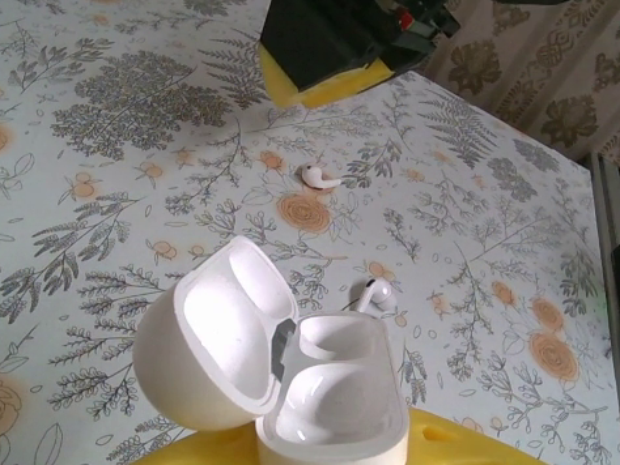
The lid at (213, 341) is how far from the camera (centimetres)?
Approx. 7 centimetres
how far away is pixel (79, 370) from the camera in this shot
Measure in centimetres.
Approx. 23 centimetres
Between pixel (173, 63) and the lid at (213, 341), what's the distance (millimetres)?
Approx. 415 millimetres
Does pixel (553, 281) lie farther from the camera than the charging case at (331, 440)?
Yes
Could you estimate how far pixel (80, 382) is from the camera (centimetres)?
Approx. 22 centimetres
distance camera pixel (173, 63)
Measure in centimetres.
Approx. 44 centimetres
